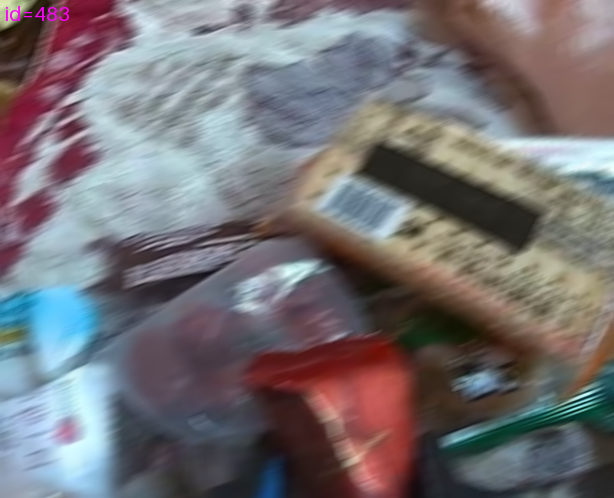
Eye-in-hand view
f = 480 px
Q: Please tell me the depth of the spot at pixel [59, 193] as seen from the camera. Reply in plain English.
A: Maybe 214 millimeters.
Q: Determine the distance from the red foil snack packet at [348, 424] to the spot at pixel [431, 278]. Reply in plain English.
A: approx 54 millimeters
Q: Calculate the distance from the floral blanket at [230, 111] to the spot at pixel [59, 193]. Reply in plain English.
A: Best guess: 94 millimeters.
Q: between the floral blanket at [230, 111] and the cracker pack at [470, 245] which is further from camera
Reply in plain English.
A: The floral blanket is further.
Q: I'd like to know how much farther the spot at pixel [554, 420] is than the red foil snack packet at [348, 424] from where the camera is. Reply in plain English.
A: Estimated 33 millimeters.
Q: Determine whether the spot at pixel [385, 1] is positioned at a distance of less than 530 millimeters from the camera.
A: yes
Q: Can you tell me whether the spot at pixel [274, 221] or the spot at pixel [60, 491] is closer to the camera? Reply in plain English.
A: The spot at pixel [60, 491] is in front.
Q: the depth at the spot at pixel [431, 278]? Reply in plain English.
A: About 131 millimeters from the camera.
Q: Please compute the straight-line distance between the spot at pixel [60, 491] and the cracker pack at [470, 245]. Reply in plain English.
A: Roughly 137 millimeters in a straight line.
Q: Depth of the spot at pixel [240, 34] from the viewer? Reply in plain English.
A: About 290 millimeters.
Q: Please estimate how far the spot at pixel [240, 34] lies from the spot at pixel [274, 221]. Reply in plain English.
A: I get 187 millimeters.
